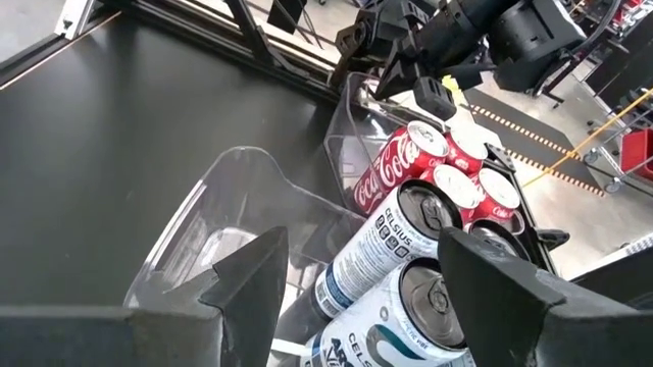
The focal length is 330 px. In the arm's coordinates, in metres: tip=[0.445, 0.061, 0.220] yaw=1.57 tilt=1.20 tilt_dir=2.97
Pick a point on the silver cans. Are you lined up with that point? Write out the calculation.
Silver cans: at (409, 240)
Where the gripper would land, going straight down: below the picture
Offset right in the picture ~ 0.075 m
Offset up in the picture ~ 0.070 m
Picture right, in the arm's axes = (cos(yaw), sin(yaw)) = (cos(1.57), sin(1.57)) = (0.001, 1.000)
Picture up, in the arm's axes = (-sin(yaw), cos(yaw)) = (-1.000, 0.001)
Move = offset right * picture right + offset up * picture up = 0.075 * (0.001, 1.000) + 0.070 * (-1.000, 0.001) = (-0.070, 0.075) m
Goal = tip + move = (0.445, 0.061) + (-0.070, 0.075) = (0.375, 0.136) m
Length of the move = sqrt((-0.070)**2 + 0.075**2) = 0.103 m
Lined up (within 0.02 m)? 0.103 >= 0.02, so no
